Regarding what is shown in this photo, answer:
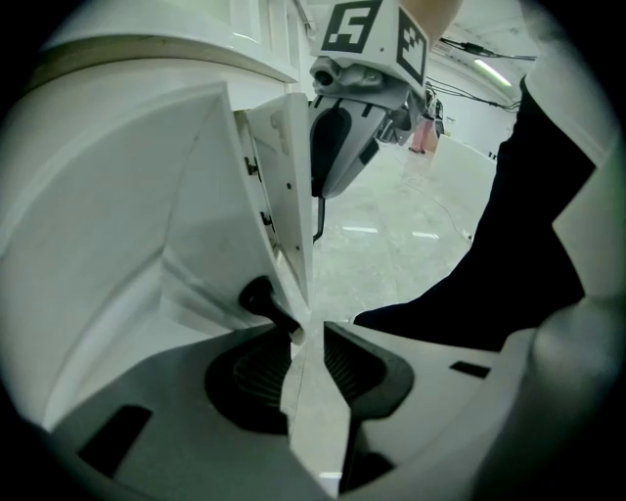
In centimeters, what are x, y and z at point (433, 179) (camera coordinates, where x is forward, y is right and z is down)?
(154.4, 163.8, -96.5)

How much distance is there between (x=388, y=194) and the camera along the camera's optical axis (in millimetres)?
1214

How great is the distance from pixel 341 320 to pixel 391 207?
959mm

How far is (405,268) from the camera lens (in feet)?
2.406

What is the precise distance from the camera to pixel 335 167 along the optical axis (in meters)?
0.121

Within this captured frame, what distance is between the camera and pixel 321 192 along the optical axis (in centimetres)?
14.2

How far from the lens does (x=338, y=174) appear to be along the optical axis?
12.2 cm

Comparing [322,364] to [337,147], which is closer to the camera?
[337,147]

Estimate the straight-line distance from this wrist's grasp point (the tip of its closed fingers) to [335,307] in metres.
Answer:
0.560

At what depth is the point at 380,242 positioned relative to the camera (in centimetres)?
85.3

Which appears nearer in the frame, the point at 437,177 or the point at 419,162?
the point at 437,177

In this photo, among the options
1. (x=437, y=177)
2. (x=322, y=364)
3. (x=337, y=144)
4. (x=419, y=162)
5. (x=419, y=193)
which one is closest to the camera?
(x=337, y=144)

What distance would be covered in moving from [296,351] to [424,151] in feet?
14.565

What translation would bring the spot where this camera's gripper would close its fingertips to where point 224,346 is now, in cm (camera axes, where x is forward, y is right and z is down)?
(-5.1, -5.2, -0.6)

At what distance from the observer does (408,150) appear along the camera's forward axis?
247.9cm

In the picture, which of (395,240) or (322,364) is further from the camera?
(395,240)

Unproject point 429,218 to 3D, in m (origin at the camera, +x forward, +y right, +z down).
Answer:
(1.008, 0.962, -0.264)

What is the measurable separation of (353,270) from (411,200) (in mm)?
1002

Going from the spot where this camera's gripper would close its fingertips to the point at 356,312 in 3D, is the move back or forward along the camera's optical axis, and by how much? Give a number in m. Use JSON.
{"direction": "forward", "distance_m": 0.495}

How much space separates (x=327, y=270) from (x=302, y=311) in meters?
0.239

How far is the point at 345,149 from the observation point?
110mm

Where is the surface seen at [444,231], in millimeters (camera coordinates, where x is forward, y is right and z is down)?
(918, 1029, -152)

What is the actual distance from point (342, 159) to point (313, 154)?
39mm

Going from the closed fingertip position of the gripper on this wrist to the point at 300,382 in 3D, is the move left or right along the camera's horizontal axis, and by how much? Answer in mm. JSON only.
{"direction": "left", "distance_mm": 51}

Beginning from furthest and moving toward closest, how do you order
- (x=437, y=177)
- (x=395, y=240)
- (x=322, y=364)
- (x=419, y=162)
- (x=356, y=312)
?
(x=419, y=162)
(x=437, y=177)
(x=395, y=240)
(x=356, y=312)
(x=322, y=364)

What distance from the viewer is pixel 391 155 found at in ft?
6.863

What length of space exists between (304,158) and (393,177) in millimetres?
1829
